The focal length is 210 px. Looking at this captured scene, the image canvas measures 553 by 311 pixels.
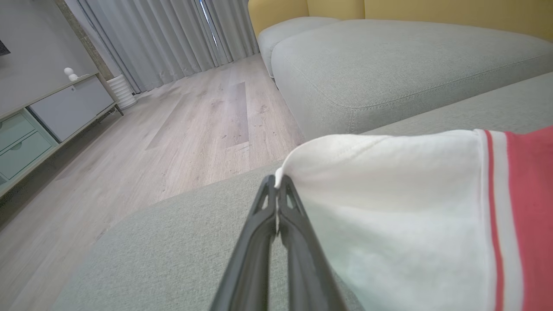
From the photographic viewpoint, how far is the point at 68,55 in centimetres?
217.3

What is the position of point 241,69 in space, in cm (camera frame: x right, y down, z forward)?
(-41.7, -114.6, 252.2)

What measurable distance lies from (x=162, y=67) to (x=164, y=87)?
0.322m

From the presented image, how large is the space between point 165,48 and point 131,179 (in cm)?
264.1

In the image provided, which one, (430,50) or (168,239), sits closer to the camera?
(168,239)

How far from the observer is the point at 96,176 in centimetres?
127.6

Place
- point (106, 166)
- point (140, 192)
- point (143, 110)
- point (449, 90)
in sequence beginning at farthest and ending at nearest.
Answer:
point (143, 110)
point (106, 166)
point (140, 192)
point (449, 90)

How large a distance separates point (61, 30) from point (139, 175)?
2.452 metres

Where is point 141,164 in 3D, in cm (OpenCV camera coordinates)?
(-79.5, 0.1, 123.2)

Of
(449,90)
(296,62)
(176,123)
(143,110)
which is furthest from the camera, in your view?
(143,110)

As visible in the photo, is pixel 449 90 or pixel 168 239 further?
pixel 449 90

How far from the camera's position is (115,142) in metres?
1.692

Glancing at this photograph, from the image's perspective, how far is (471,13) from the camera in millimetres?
625

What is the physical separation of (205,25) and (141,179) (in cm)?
268.5

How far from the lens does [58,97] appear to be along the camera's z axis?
1.597 metres

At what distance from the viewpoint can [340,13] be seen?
148.1 cm

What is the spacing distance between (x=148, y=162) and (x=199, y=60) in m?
2.423

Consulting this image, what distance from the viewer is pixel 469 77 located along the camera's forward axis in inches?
15.59

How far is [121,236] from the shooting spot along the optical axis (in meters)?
0.262

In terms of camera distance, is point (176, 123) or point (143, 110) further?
point (143, 110)

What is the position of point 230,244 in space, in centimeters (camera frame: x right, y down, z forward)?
(-4.1, 7.3, 19.1)

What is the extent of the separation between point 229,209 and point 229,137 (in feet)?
3.344

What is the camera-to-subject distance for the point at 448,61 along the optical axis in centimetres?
42.5
